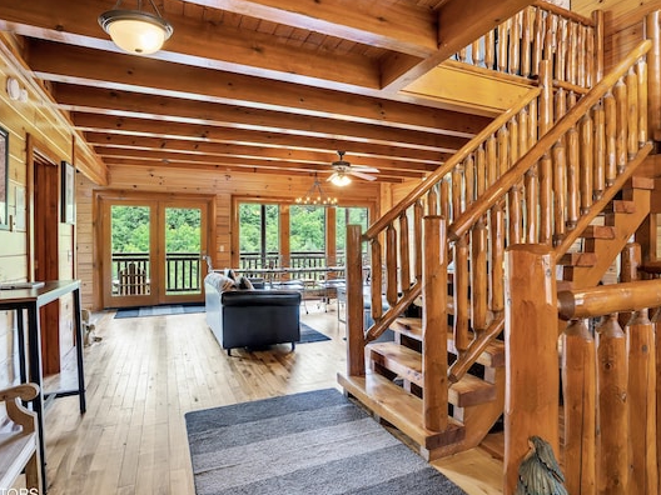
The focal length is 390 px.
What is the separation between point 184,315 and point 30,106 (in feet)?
13.3

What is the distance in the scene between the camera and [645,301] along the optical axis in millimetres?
1028

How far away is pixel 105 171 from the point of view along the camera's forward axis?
6.62m

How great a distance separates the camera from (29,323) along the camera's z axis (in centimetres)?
188

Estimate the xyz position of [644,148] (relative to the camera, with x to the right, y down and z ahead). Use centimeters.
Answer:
(214, -68, 271)

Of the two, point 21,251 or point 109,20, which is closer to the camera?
point 109,20

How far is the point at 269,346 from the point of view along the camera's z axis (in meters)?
4.47

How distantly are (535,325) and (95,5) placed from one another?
2.79 meters

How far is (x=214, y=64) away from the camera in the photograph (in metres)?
2.65

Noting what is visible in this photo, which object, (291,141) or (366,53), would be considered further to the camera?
(291,141)

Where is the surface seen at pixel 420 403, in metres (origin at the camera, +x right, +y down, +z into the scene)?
(0.56, 0.97, 2.45)

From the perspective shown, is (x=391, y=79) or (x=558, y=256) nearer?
(x=558, y=256)

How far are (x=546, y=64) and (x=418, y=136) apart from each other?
5.78 ft

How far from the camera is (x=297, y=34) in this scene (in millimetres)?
2763

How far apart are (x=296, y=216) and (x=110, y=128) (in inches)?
175

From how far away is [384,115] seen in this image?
396cm

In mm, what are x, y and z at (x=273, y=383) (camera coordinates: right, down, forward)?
(-484, 1155, 3324)

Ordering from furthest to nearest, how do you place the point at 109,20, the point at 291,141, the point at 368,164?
the point at 368,164 > the point at 291,141 > the point at 109,20

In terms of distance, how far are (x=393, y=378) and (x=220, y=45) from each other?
2.68 meters

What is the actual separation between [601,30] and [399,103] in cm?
272

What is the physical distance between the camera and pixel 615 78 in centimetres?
258

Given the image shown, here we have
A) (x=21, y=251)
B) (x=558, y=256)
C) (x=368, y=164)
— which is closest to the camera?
(x=558, y=256)

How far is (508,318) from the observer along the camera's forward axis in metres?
0.93
